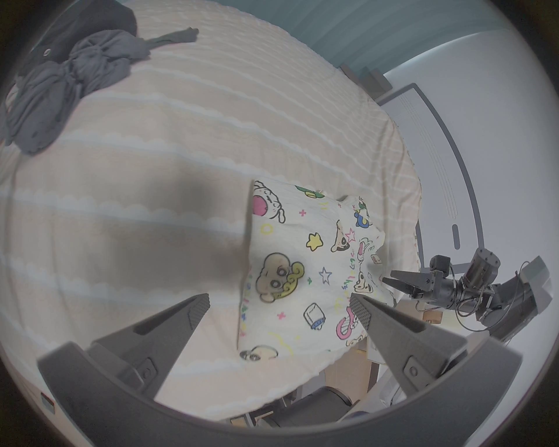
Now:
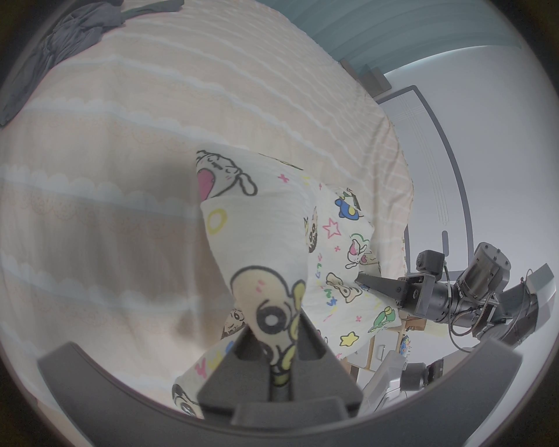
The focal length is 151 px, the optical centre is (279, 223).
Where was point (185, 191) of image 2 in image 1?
[248, 215]
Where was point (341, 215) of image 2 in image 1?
[357, 224]
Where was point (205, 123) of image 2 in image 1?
[252, 160]
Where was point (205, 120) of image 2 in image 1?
[251, 157]
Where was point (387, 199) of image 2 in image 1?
[396, 200]
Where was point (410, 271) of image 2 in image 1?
[424, 266]
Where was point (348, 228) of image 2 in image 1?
[362, 232]
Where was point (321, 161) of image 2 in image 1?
[337, 177]
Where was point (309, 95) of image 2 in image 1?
[320, 116]
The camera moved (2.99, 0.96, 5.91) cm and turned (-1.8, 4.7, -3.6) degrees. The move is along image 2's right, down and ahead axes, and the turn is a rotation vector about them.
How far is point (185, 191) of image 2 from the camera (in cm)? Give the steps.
Same point in image 1: (248, 215)
Lens distortion: too large to triangulate
Depth ~ 11.5 cm
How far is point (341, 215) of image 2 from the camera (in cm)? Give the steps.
Same point in image 1: (357, 224)
Lens distortion: too large to triangulate
Depth ~ 17.6 cm
